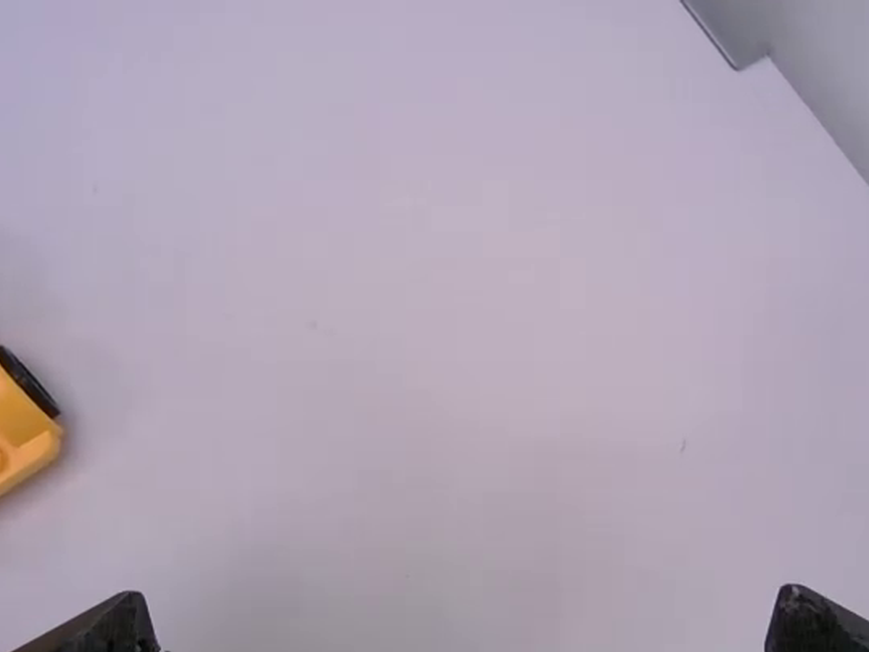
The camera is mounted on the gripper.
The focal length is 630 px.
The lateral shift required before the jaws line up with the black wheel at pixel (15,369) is 132 mm to the left.
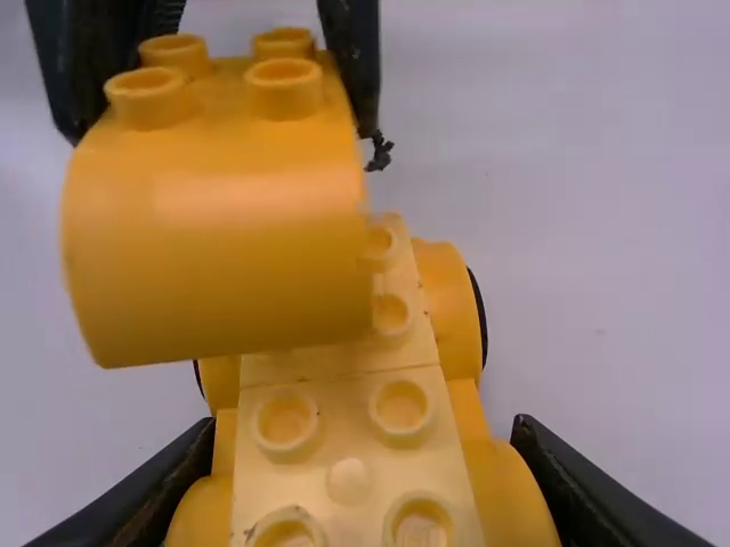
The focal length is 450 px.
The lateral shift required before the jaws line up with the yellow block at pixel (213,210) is 17 mm to the left.
